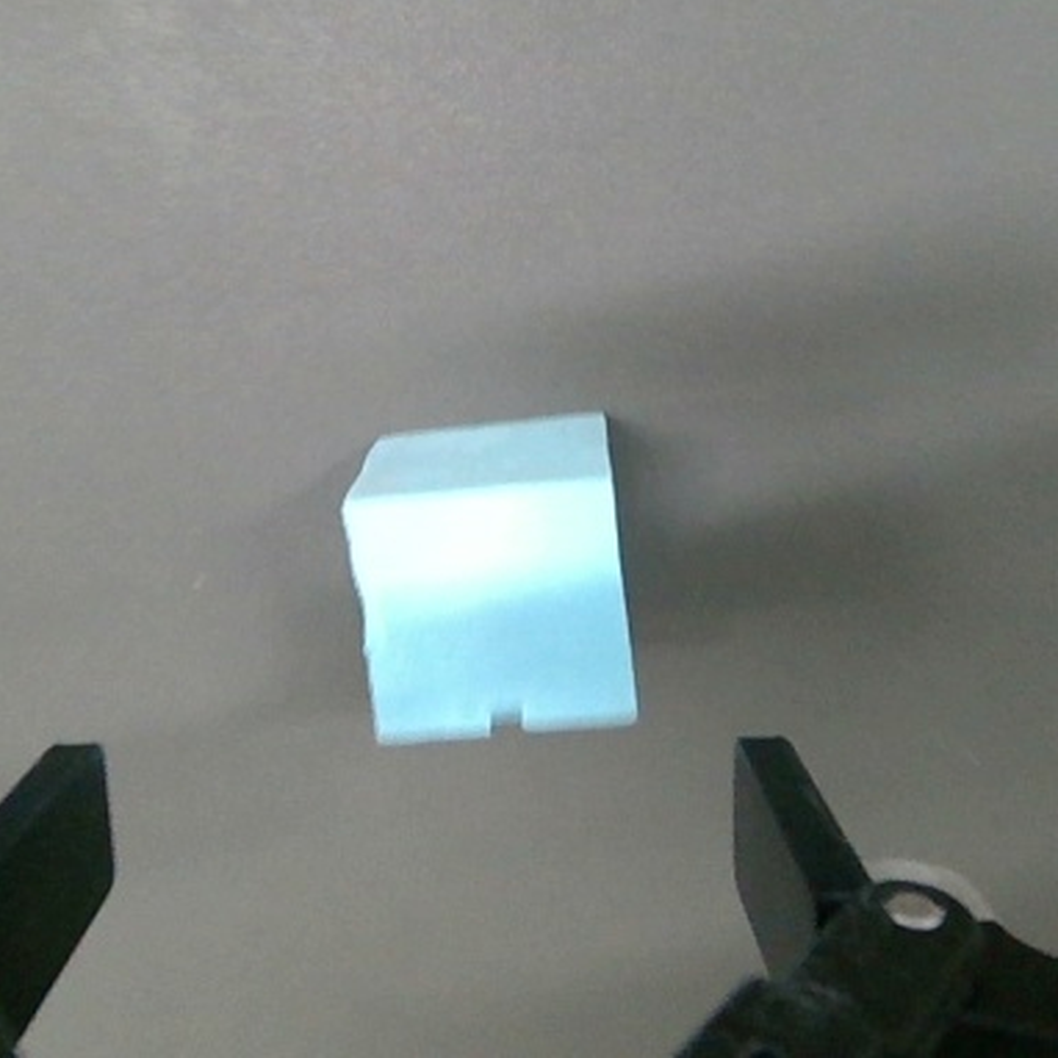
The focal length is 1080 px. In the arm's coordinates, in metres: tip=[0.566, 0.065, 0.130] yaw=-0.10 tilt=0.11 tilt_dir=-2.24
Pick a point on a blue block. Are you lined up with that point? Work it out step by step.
Blue block: pixel (480, 524)
Where the gripper would land: (465, 631)
Error right in the picture ≈ 0.004 m
Error up in the picture ≈ 0.023 m
Picture right, in the arm's axes = (cos(yaw), sin(yaw)) = (cos(-0.10), sin(-0.10)) = (0.995, -0.100)
Picture up, in the arm's axes = (-sin(yaw), cos(yaw)) = (0.100, 0.995)
Move = error right * picture right + error up * picture up = 0.004 * (0.995, -0.100) + 0.023 * (0.100, 0.995) = (0.006, 0.022) m
Goal = tip + move = (0.566, 0.065) + (0.006, 0.022) = (0.572, 0.087) m
Length of the move = sqrt(0.006^2 + 0.022^2) = 0.023 m
Lined up (within 0.02 m)? 0.023 >= 0.02, so no
